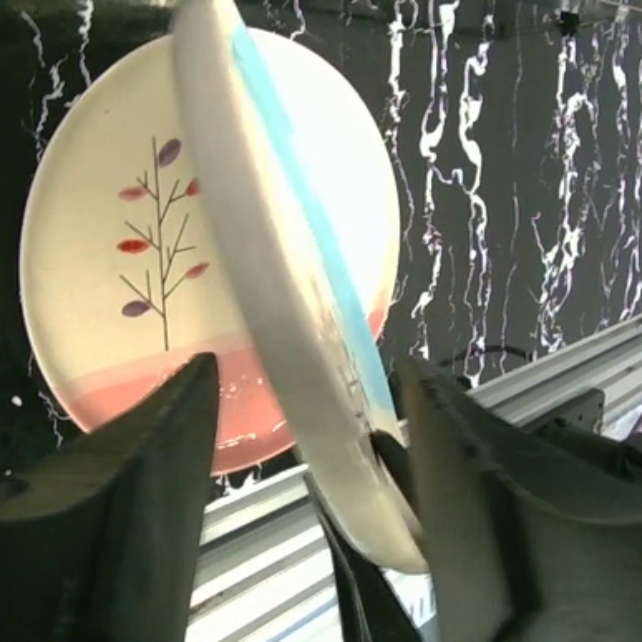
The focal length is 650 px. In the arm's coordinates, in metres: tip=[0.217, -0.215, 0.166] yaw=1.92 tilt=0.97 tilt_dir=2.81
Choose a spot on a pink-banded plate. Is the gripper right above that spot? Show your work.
Pink-banded plate: pixel (108, 262)
Going straight down, the gripper lands at: (67, 284)
Offset right in the image ≈ 0.018 m
Offset up in the image ≈ 0.007 m
Image right, in the arm's axes = (cos(yaw), sin(yaw)) = (cos(1.92), sin(1.92)) = (-0.342, 0.940)
Image up, in the arm's axes = (-sin(yaw), cos(yaw)) = (-0.940, -0.342)
Move = offset right · image right + offset up · image up = 0.018 · (-0.342, 0.940) + 0.007 · (-0.940, -0.342) = (-0.013, 0.015) m
Target = tip + move = (0.217, -0.215) + (-0.013, 0.015) = (0.204, -0.200) m
Distance to move = √((-0.013)² + 0.015²) = 0.01985 m
Lined up (within 0.02 m)? 0.01985 < 0.02, so yes
